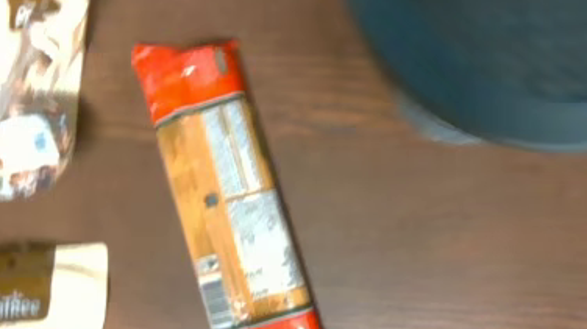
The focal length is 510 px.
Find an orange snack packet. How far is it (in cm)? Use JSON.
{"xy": [234, 247], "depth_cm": 40.6}
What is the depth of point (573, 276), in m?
0.408
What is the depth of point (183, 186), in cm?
42.0
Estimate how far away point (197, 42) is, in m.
0.460
